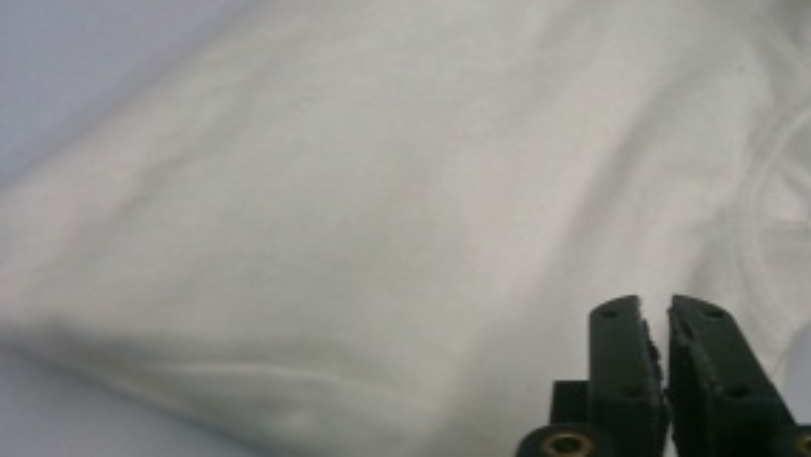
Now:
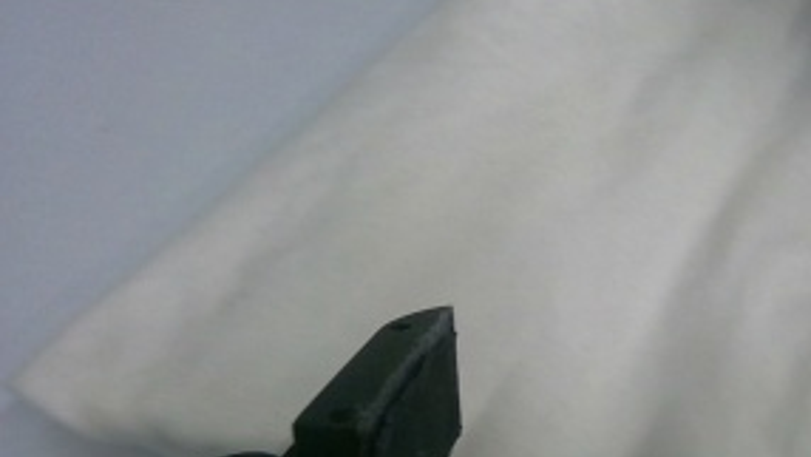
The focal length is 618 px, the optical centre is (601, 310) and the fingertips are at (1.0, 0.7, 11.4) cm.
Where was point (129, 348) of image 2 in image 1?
[23, 247]
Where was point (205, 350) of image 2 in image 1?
[106, 249]
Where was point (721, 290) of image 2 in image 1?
[624, 211]
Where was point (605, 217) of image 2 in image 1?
[514, 141]
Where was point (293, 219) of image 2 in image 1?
[195, 131]
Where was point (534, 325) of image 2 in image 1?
[446, 234]
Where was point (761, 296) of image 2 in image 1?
[661, 217]
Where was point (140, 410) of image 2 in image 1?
[37, 306]
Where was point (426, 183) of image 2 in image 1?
[335, 101]
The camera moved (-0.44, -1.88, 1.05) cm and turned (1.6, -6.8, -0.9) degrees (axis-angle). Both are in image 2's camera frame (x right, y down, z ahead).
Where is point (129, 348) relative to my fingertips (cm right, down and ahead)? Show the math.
Same point in image 1: (23, 247)
Lens distortion: small
Corrected for the turn = (23, 247) rotated by (-1.6, 6.8, 0.9) degrees = (149, 262)
Shift in y = 262 - 348 = -86 px
Pixels from centre = 262 - 310 = -48 px
Depth = (focal length · move down - pixels from centre · move ahead) / shift = (618 · (-1.88) - (-48) · 1.05) / (-86) = (-1161.84 - (-50.4)) / (-86) = -1111.44 / (-86) = 12.9 cm
Right of the camera = (x - centre x) · depth / focal length = (129 - 601) · 12.9 / 618 = -9.9 cm
Down from the camera = (y - centre y) · depth / focal length = (348 - 310) · 12.9 / 618 = 0.8 cm
Offset = (right, down, depth) - fingertips = (-9.9, 0.8, 12.9) - (1.0, 0.7, 11.4) = (-10.9, 0.1, 1.5) cm
If I closed now, would that point be between the fingertips? no
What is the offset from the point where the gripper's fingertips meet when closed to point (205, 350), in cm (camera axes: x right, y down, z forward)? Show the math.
Same point in image 1: (106, 249)
Lens distortion: small
Corrected for the turn = (106, 249) rotated by (-1.6, 6.8, 0.9) degrees = (218, 264)
Shift in y = 264 - 350 = -86 px
Pixels from centre = 264 - 310 = -46 px
Depth = (focal length · move down - pixels from centre · move ahead) / shift = (618 · (-1.88) - (-46) · 1.05) / (-86) = (-1161.84 - (-48.3)) / (-86) = -1113.54 / (-86) = 12.9 cm
Right of the camera = (x - centre x) · depth / focal length = (205 - 601) · 12.9 / 618 = -8.3 cm
Down from the camera = (y - centre y) · depth / focal length = (350 - 310) · 12.9 / 618 = 0.8 cm
Offset = (right, down, depth) - fingertips = (-8.3, 0.8, 12.9) - (1.0, 0.7, 11.4) = (-9.3, 0.1, 1.5) cm
If I closed now, would that point be between the fingertips? no
